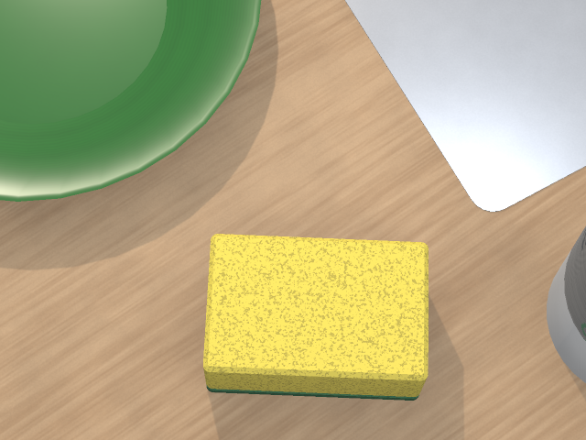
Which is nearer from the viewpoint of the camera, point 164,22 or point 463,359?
point 463,359

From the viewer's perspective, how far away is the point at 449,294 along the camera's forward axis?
0.631 metres

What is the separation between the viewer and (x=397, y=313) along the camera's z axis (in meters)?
0.586

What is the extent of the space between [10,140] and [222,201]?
10.0cm

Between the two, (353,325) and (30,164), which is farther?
(30,164)

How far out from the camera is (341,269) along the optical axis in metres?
0.593

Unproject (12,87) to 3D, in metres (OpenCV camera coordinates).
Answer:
(-0.130, -0.061, 0.657)

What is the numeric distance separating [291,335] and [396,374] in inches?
1.81

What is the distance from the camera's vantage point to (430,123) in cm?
65.9

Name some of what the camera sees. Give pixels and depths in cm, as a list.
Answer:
- sponge (317,317): 58.5 cm

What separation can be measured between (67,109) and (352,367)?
18.6 centimetres

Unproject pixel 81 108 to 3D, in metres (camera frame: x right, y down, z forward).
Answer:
(-0.098, -0.051, 0.654)

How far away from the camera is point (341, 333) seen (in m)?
0.583

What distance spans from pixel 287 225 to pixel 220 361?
8.8 centimetres

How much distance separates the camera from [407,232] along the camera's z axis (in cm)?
64.1

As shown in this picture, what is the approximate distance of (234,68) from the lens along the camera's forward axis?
64.2 cm

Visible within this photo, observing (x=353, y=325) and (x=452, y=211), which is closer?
(x=353, y=325)

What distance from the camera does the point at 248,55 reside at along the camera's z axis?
644 mm
